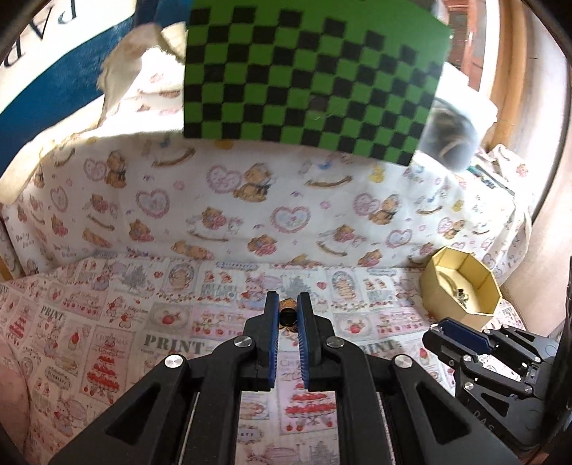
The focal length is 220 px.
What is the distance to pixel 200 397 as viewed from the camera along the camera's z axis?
0.155 ft

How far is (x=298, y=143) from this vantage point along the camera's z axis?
140mm

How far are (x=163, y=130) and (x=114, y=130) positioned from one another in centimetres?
5.9

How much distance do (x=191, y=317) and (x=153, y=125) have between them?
0.552 ft

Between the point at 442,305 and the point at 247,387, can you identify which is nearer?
the point at 247,387

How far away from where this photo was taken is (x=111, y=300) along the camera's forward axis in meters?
0.162

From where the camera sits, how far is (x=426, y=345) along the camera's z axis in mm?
137

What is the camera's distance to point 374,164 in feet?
0.570

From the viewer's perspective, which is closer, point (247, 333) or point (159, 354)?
point (247, 333)

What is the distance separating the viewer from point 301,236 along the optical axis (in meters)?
0.222

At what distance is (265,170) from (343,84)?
0.292ft

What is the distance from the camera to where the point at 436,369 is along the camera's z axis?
15.5cm

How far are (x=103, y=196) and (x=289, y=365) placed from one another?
0.230m

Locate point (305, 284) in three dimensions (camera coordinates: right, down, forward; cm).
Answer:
(2.0, 5.4, 22.5)

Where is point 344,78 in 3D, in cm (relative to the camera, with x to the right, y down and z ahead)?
(3.6, -9.4, 11.0)

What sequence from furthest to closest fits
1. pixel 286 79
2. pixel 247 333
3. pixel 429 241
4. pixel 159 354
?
pixel 429 241, pixel 159 354, pixel 286 79, pixel 247 333

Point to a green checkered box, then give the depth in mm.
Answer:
(311, 70), 106 mm

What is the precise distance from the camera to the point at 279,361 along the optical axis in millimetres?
157
